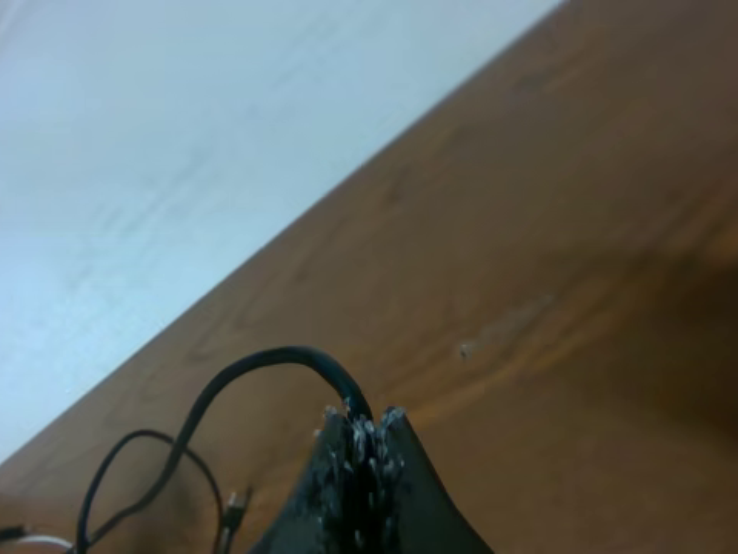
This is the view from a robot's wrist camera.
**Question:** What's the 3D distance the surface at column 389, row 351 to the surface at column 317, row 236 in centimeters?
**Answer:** 21.6cm

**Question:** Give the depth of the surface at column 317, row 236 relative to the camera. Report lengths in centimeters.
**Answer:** 58.5cm

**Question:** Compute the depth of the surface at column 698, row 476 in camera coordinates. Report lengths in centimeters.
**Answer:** 24.4cm

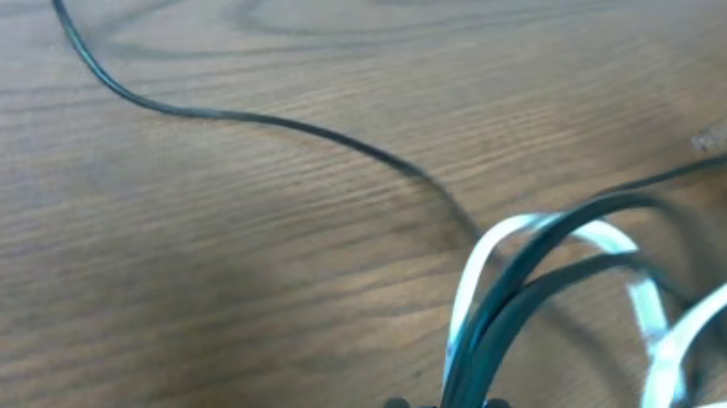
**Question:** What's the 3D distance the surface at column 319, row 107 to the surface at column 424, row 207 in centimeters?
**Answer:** 9.2cm

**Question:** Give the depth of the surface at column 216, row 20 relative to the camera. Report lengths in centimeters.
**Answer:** 39.8cm

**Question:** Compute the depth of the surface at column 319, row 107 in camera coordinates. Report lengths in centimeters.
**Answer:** 36.3cm

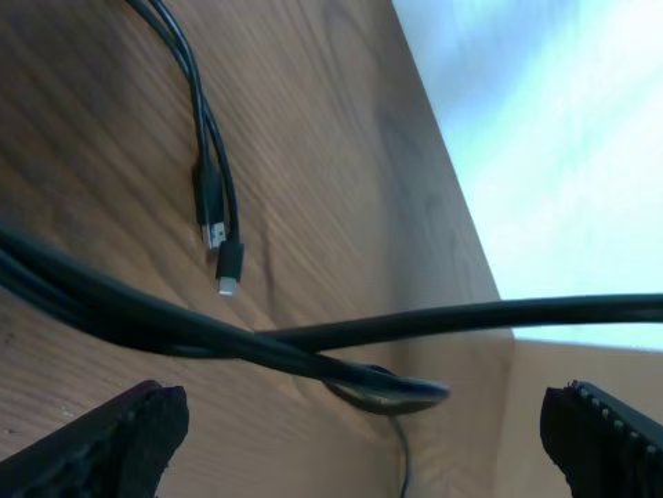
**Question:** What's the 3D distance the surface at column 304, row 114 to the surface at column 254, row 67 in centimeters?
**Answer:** 5.0cm

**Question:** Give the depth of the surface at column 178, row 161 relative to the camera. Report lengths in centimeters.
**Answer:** 22.5cm

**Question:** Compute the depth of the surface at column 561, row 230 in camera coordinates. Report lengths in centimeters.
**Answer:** 59.8cm

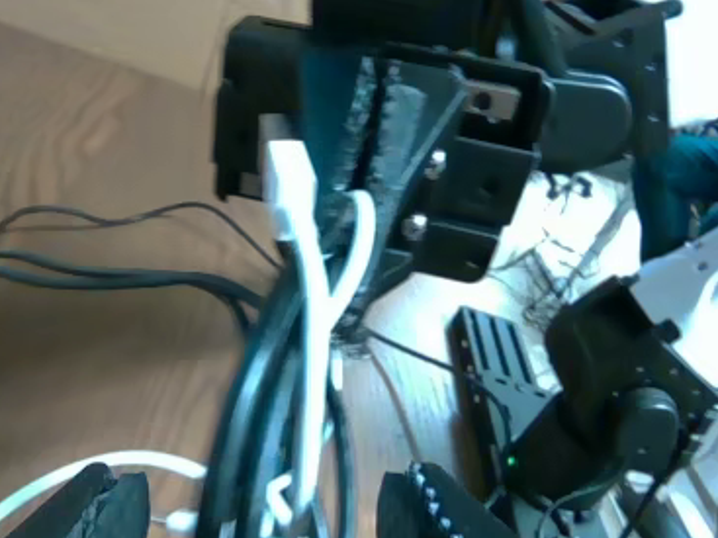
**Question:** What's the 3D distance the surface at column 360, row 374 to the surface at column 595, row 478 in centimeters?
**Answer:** 18.3cm

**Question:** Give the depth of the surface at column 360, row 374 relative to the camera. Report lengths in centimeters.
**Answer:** 51.8cm

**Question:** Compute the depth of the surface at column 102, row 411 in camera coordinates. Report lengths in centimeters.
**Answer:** 38.2cm

